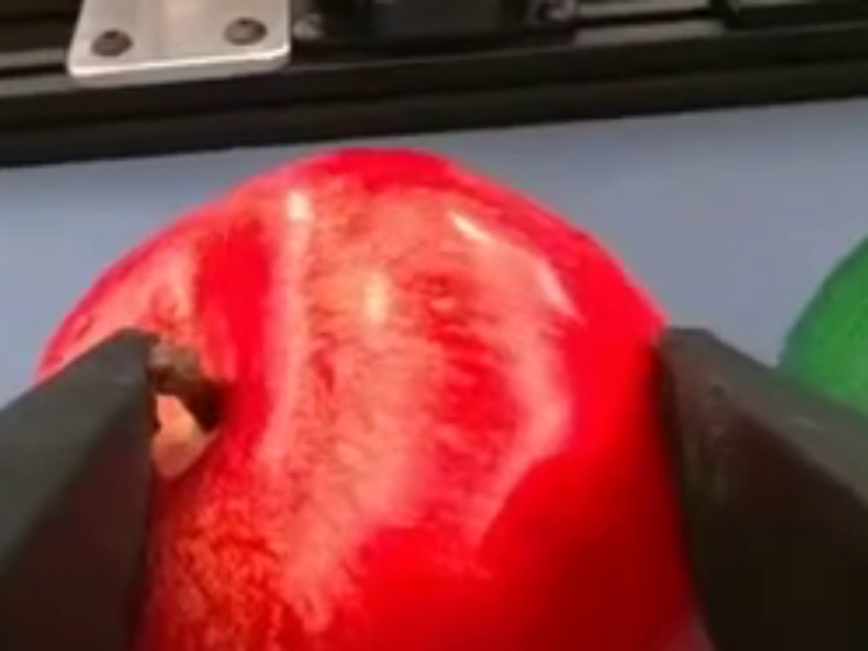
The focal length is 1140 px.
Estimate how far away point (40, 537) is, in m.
0.07
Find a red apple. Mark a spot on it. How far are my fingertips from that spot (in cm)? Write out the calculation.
Where the fingertips would meet: pixel (401, 399), depth ≈ 11.0 cm
Red apple: pixel (421, 645), depth ≈ 8.5 cm
Ahead = object depth - fingertip depth = 8.5 - 11.0 = -2.5 cm
Right of the fingertips ≈ -0.1 cm
Down from the fingertips ≈ 1.4 cm
Total distance = √(ahead² + right² + down²) = √((-2.5)² + (-0.1)² + 1.4²) = 2.9 cm
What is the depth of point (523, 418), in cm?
9.1
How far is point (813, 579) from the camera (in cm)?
7.7
